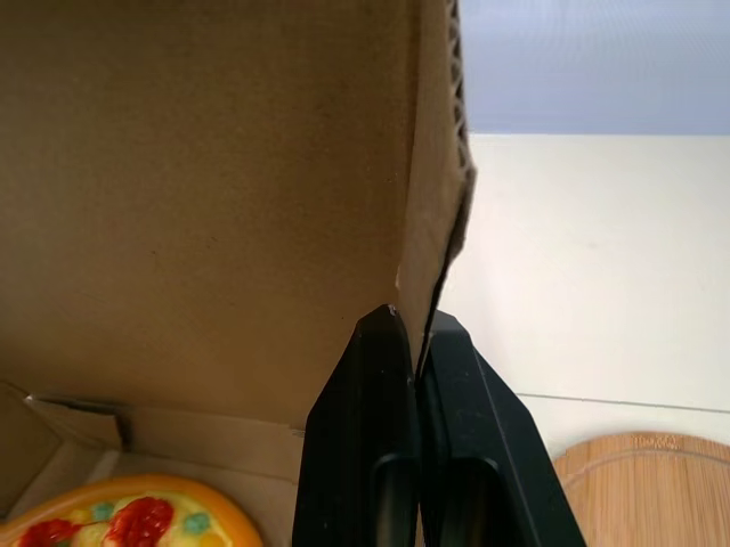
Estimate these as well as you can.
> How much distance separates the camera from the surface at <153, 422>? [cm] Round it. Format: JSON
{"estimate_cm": 24}
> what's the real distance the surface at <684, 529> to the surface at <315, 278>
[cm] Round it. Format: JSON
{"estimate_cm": 23}
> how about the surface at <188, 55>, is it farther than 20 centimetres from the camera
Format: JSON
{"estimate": false}
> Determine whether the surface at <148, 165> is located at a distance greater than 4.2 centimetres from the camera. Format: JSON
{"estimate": true}
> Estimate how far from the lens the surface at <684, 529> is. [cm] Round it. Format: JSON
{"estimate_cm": 22}
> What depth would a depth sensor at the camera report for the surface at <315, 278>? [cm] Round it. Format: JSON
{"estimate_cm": 12}
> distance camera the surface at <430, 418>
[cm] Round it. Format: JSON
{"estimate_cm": 6}
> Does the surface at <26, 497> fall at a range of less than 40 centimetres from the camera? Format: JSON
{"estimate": true}
